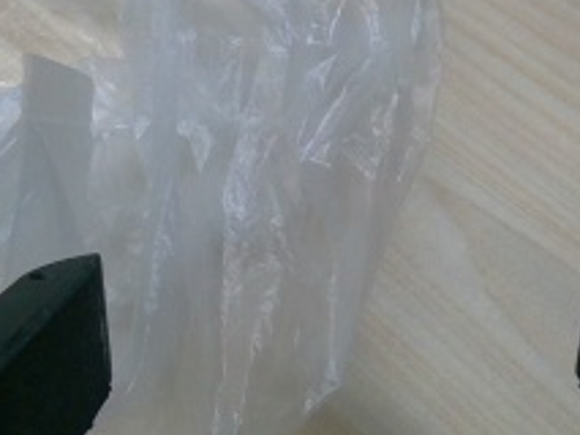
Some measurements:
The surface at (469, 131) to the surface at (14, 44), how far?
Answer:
0.150 metres
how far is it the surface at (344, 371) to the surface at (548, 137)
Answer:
0.099 metres
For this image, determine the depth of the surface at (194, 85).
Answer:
0.180 metres
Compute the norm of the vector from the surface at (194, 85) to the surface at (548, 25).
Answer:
0.120 metres
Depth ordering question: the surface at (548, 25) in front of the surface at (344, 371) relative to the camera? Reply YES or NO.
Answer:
NO
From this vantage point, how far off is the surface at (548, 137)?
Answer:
0.188 metres
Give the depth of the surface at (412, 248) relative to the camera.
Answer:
0.175 metres
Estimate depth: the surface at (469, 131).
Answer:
0.188 metres
